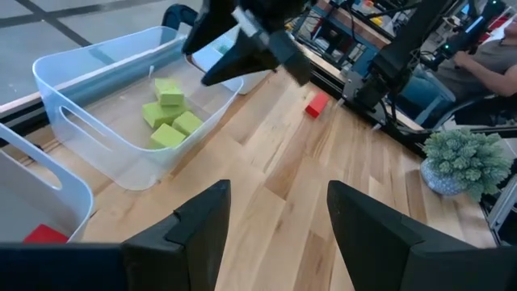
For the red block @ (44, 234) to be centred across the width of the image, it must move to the right.
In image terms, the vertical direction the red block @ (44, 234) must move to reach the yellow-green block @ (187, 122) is up.
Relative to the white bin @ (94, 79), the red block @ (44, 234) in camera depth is closer.
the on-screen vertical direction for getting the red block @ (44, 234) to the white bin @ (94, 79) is up
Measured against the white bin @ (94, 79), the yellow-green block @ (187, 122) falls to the right in the image.
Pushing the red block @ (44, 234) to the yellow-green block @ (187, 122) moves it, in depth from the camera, farther
